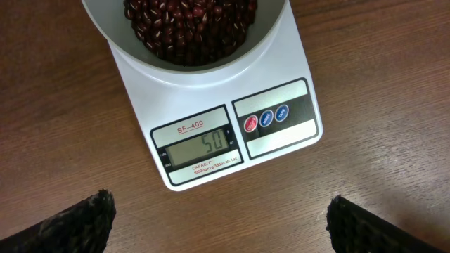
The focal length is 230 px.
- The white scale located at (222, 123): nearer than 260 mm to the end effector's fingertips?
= Yes.
